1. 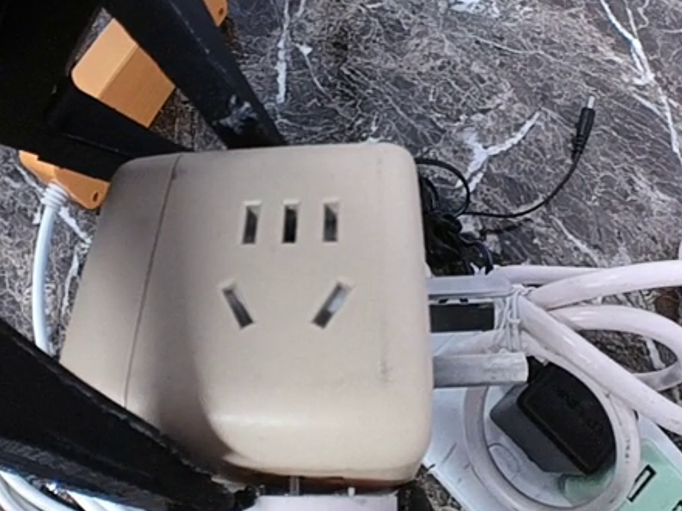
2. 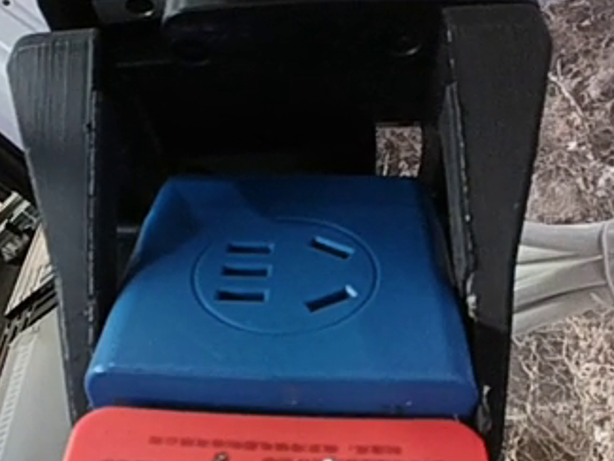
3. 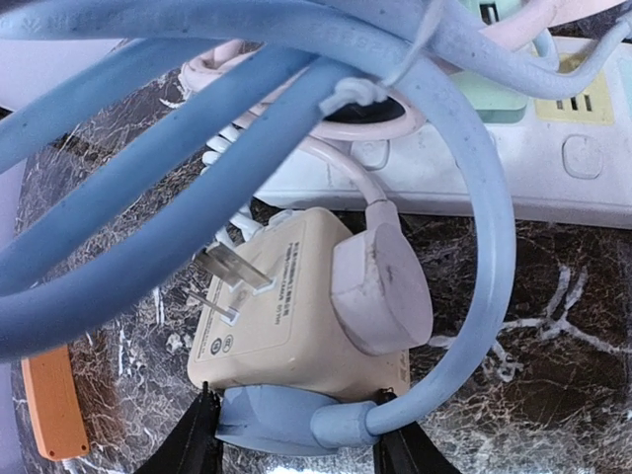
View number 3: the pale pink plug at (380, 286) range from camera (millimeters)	78
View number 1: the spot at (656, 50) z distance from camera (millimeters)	284
